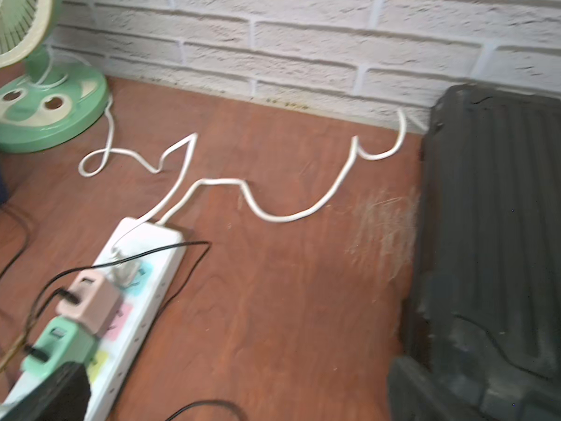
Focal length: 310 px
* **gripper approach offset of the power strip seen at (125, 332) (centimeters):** 14.2
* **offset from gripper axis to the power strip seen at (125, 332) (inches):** left 4.3, down 5.4
